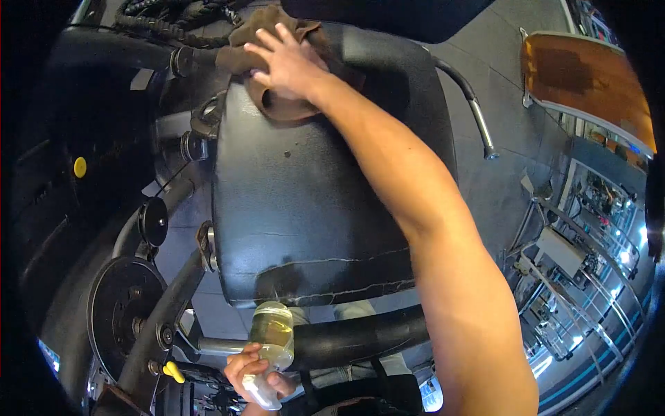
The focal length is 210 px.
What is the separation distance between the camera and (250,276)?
32.8 cm

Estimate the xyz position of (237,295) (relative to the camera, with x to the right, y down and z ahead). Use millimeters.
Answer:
(-178, 159, 335)

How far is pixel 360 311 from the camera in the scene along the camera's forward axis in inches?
25.28

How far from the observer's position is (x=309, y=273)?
350mm

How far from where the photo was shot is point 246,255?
32.1 centimetres

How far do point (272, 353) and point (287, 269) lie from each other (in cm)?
14.4

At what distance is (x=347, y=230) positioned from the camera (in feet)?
1.163

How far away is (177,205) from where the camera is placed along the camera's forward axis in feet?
2.617

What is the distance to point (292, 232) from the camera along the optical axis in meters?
0.331

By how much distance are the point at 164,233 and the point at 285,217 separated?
1.232 feet

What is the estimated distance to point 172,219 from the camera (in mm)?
788

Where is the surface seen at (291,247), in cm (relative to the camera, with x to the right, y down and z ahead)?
(-7.2, 6.4, 33.4)

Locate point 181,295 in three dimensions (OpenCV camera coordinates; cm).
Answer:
(-37.9, 21.6, 38.8)

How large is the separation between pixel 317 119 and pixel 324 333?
598 mm

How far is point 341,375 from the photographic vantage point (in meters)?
0.407
